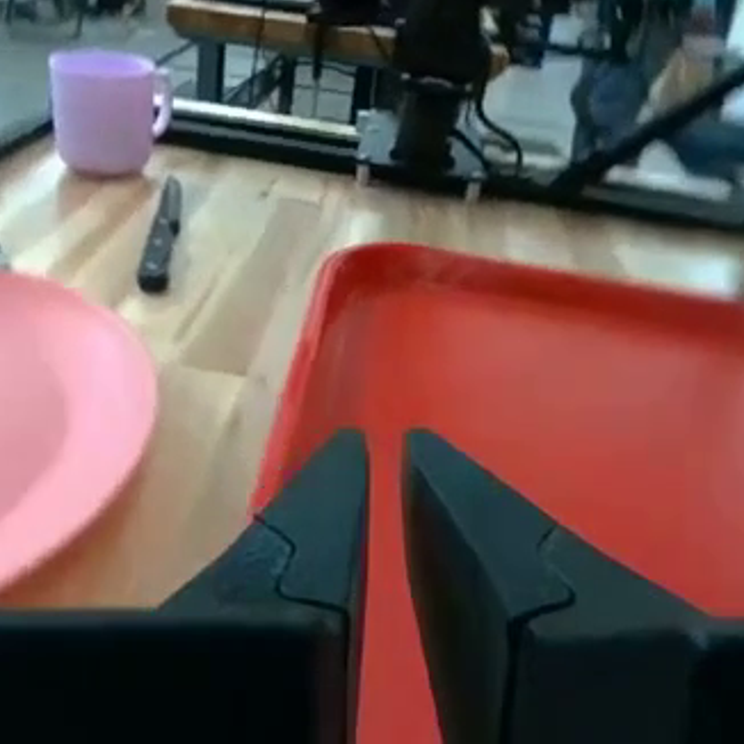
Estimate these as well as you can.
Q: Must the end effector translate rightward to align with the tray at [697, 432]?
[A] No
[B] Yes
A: [B]
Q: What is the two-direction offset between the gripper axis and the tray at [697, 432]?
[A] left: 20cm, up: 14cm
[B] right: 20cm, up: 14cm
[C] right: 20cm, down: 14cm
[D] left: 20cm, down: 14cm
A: [C]
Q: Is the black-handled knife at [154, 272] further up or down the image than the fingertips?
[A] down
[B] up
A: [B]
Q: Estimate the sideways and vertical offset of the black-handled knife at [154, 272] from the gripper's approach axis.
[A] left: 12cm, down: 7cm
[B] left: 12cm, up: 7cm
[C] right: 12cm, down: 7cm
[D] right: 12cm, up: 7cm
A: [A]
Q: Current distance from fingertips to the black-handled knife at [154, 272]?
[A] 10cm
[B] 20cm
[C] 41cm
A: [C]
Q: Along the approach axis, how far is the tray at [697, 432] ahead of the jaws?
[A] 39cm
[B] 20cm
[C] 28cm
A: [C]
